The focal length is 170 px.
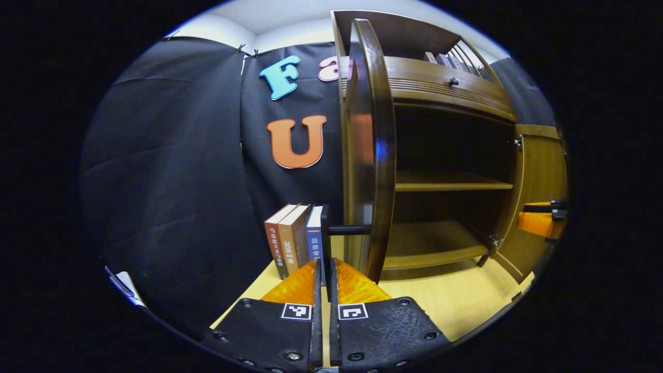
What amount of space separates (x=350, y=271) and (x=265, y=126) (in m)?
0.766

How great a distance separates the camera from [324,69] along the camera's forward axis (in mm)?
604

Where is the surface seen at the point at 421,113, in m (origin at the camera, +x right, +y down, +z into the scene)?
(0.216, -0.203, 0.311)

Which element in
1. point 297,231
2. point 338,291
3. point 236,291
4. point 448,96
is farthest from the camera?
point 236,291

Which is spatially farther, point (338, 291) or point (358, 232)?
point (358, 232)

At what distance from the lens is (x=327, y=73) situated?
0.608m

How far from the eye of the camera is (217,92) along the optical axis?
1.539 ft

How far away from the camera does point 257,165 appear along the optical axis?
71.6cm

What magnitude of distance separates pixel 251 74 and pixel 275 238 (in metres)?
0.918

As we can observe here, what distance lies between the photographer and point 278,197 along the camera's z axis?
0.768m

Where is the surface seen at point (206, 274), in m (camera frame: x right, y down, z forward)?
(-0.531, 0.416, 0.463)

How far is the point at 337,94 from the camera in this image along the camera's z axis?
62.5 centimetres

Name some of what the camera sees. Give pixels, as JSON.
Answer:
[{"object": "pale wooden tabletop", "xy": [466, 300]}]

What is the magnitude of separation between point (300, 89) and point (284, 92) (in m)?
0.081

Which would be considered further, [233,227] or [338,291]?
[233,227]

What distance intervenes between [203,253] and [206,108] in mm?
663

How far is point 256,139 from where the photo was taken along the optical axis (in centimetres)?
68.1

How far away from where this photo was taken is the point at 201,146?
46.9 cm
